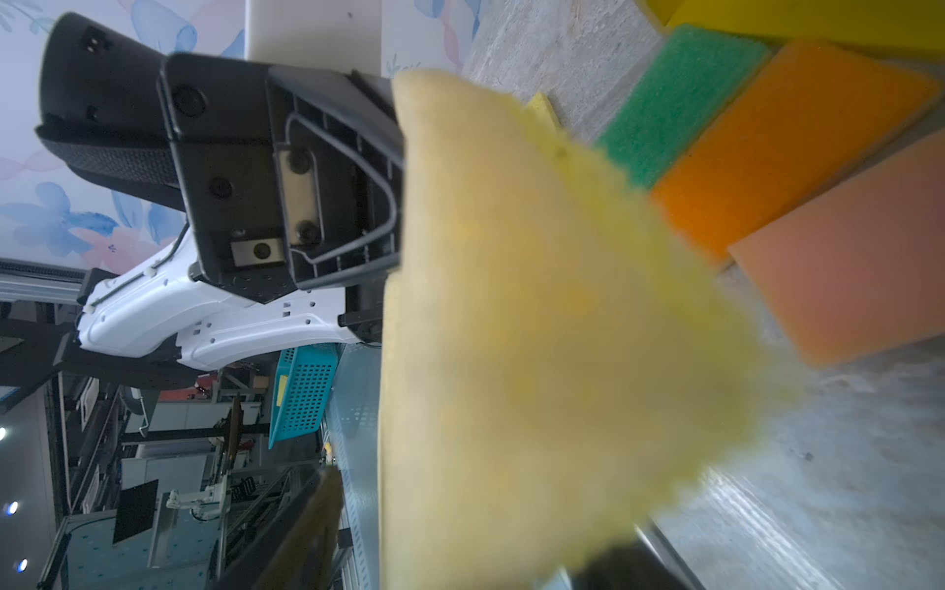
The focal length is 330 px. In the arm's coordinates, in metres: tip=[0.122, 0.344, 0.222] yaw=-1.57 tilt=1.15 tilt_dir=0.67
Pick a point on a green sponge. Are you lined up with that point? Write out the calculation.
Green sponge: pixel (704, 66)
Going straight down, the gripper lands at: (443, 483)
Error right in the picture ≈ 0.058 m
Error up in the picture ≈ 0.227 m
Picture right, in the arm's axes = (cos(yaw), sin(yaw)) = (cos(-1.57), sin(-1.57)) = (0.001, -1.000)
Picture up, in the arm's axes = (-sin(yaw), cos(yaw)) = (1.000, 0.001)
Move = error right × picture right + error up × picture up = 0.058 × (0.001, -1.000) + 0.227 × (1.000, 0.001) = (0.227, -0.058) m
Target = tip + move = (0.122, 0.344) + (0.227, -0.058) = (0.349, 0.286) m
Length of the move = √(0.227² + (-0.058)²) = 0.234 m
Lined up (within 0.02 m)? 0.234 ≥ 0.02, so no
